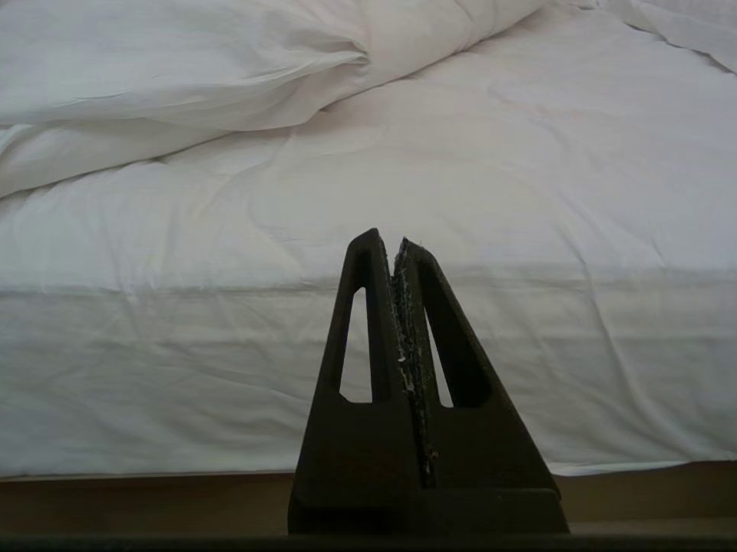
1. Measure how far the spot at (576,342) and the spot at (444,122) are from each other. (Unit: inches) Leave out the unit.
11.5
2. Depth check: which is nearer the camera, the spot at (576,342) or the spot at (331,148)?
spot at (576,342)
3. How far away does the spot at (258,313) sit from the point where this was shot (inches)? Leave out the unit.
15.2
4. camera to the spot at (444,122) longer than camera to the spot at (169,39)? True or false?
true
